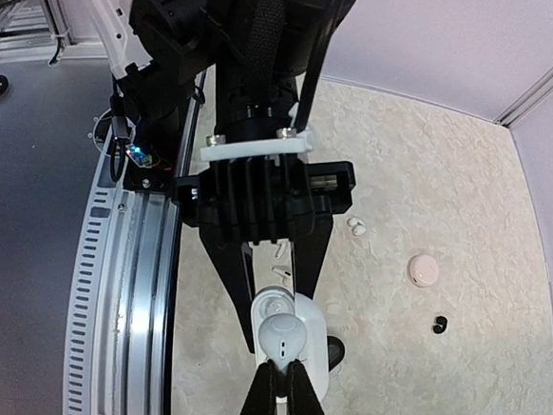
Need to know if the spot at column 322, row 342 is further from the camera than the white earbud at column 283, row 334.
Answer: Yep.
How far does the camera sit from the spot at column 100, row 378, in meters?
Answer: About 0.316 m.
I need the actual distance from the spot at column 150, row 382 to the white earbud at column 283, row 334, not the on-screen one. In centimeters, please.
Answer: About 32.8 cm.
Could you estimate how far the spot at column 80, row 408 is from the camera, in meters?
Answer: About 0.294 m.
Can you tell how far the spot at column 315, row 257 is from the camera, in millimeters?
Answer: About 166 mm.
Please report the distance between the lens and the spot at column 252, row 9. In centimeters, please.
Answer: About 14.0 cm.
